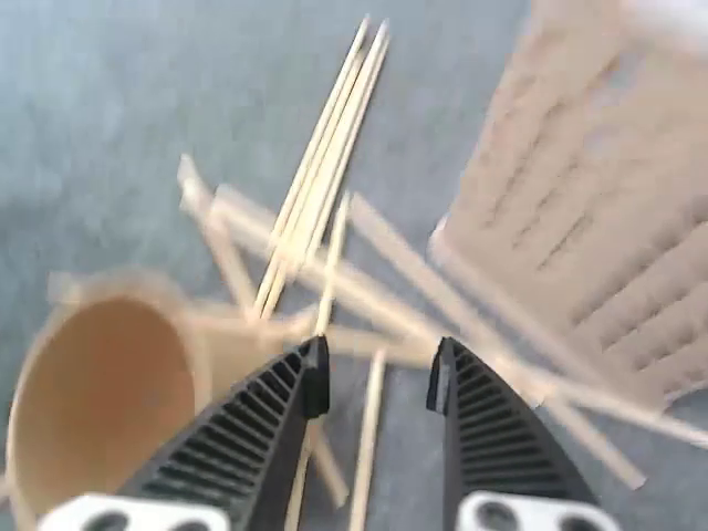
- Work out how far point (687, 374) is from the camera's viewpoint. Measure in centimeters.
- 20.5 centimeters
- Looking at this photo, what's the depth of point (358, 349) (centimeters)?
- 24.1 centimeters
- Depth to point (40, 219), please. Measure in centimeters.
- 25.6 centimeters
